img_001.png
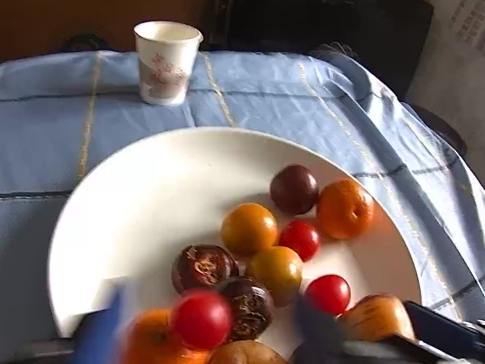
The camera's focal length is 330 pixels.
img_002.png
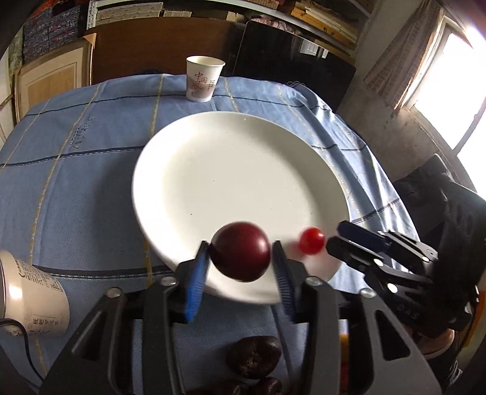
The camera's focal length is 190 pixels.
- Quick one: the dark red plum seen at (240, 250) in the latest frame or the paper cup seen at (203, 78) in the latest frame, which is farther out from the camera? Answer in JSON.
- {"result": "paper cup"}
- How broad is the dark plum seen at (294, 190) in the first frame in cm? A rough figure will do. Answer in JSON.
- {"result_cm": 4}
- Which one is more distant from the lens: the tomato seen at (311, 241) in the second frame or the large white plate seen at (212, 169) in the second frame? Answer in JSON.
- {"result": "large white plate"}
